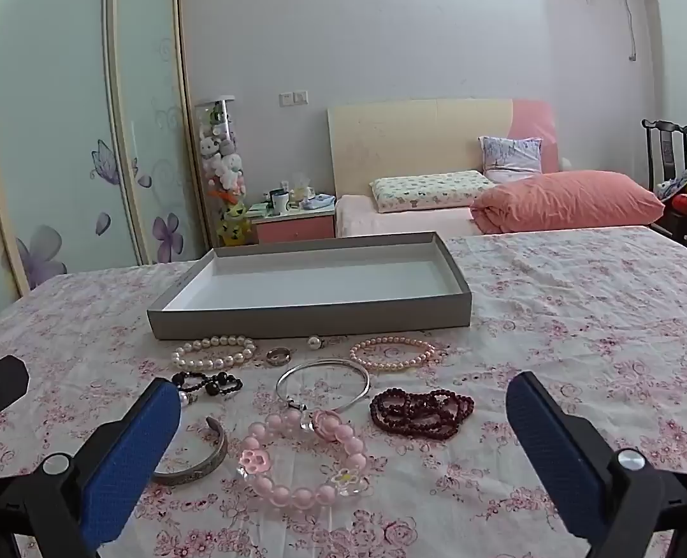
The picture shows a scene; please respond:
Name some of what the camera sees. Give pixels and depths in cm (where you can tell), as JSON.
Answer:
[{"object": "hair ties", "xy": [208, 384]}, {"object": "tray", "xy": [310, 321], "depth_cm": 36.3}, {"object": "table", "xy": [568, 311], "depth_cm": 35.4}, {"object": "large-bead bracelet", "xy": [307, 458]}, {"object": "cuff", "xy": [202, 458], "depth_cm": 23.3}]

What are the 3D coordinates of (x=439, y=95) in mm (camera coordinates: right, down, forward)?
(603, -1143, 2230)

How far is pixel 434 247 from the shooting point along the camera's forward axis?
20.67 inches

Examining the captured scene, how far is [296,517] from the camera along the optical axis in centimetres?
18.8

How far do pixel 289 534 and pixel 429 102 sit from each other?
2.414m

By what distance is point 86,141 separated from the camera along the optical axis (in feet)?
4.095

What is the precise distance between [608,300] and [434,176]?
1.981 meters

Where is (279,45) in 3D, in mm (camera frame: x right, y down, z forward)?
(-399, -1439, 2106)

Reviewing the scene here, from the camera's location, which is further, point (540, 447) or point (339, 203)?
point (339, 203)

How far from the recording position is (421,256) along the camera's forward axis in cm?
53.2

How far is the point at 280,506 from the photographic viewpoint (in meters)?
0.192

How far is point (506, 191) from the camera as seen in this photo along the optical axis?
1.343m

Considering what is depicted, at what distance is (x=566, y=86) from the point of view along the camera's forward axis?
85.36 inches

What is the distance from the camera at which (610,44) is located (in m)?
2.022

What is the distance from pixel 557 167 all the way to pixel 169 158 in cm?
240.9

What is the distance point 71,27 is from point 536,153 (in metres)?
2.580

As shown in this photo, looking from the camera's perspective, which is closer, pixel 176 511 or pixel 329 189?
pixel 176 511

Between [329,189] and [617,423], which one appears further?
[329,189]
